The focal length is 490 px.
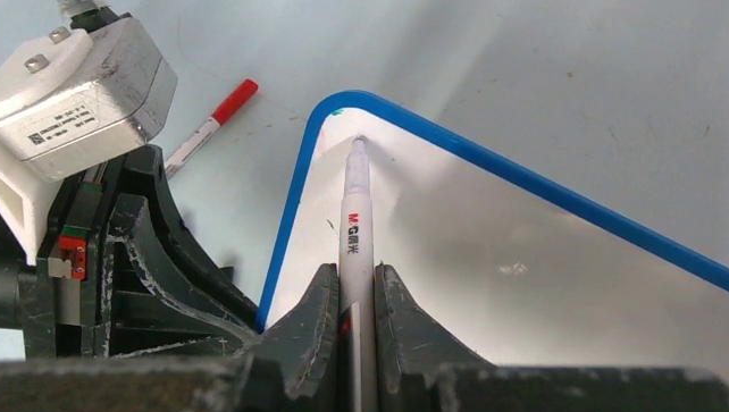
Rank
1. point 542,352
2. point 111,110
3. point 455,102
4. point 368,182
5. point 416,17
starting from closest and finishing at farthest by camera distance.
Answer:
point 111,110 < point 368,182 < point 542,352 < point 455,102 < point 416,17

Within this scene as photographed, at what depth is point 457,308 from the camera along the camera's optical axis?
19.8 cm

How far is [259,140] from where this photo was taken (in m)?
0.372

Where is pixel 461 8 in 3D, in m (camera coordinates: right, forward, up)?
(0.080, 0.406, 0.163)

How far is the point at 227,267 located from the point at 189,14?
0.227 meters

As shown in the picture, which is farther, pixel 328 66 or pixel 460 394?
pixel 328 66

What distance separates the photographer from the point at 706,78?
1.223ft

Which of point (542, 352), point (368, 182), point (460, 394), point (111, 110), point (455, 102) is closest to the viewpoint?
point (460, 394)

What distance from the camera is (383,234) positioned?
197 mm

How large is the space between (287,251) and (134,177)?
7.1 centimetres

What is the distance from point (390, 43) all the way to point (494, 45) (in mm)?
83

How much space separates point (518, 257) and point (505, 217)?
16 mm

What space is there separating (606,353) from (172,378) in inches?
7.37

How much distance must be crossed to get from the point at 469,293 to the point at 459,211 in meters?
0.035

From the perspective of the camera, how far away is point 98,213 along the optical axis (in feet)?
0.558

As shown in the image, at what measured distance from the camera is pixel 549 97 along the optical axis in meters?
0.374

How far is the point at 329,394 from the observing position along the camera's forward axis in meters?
0.084

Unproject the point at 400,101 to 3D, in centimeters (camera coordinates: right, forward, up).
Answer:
(2.8, 37.8, 8.0)

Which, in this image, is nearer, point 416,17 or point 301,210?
point 301,210

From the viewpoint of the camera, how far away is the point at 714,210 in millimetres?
338

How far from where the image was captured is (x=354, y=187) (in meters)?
0.155

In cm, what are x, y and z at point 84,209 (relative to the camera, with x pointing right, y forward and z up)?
(-9.7, 16.7, -0.1)

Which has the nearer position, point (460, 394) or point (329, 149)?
point (460, 394)
